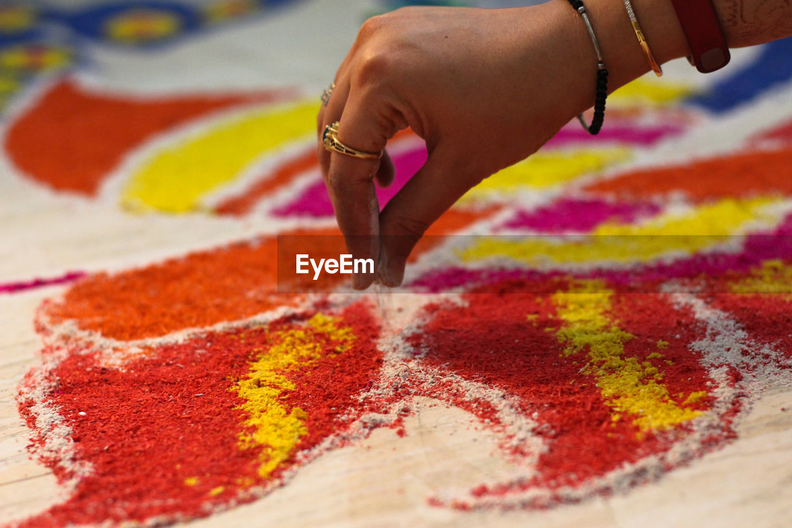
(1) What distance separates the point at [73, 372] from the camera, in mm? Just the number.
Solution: 382
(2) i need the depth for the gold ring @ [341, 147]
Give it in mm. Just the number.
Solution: 366
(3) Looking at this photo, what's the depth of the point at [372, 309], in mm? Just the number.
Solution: 420
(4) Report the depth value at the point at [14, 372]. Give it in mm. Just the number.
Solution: 391
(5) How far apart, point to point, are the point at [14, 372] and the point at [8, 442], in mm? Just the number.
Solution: 43
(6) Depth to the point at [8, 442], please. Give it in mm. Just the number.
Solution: 353
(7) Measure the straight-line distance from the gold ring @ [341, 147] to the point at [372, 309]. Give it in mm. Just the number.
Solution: 79
